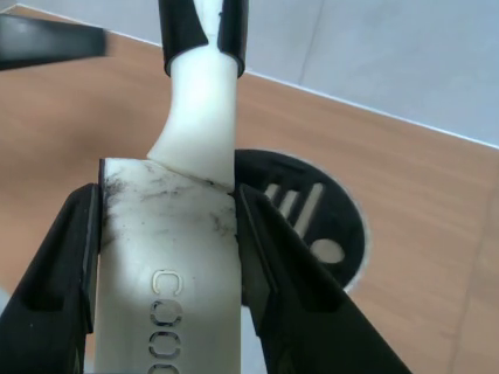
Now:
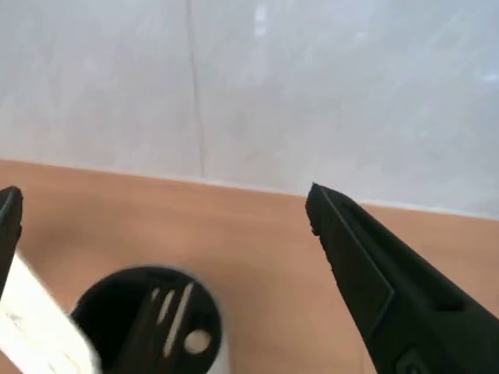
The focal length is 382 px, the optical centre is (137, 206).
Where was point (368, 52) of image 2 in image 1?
out of view
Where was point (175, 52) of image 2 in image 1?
out of view
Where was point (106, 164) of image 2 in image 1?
hidden
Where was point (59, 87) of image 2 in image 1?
out of view
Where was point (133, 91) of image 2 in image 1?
out of view
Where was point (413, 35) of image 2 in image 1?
out of view
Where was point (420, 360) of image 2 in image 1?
on the gripper
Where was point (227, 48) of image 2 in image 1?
out of view
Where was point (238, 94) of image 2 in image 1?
out of view
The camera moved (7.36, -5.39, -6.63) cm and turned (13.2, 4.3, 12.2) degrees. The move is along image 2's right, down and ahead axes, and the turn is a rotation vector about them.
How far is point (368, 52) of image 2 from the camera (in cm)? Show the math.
Match in image 1: out of view, so can't triangulate
Depth ≈ 53.0 cm
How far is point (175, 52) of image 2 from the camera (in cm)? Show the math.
Match in image 1: out of view, so can't triangulate
Depth ≈ 65.2 cm
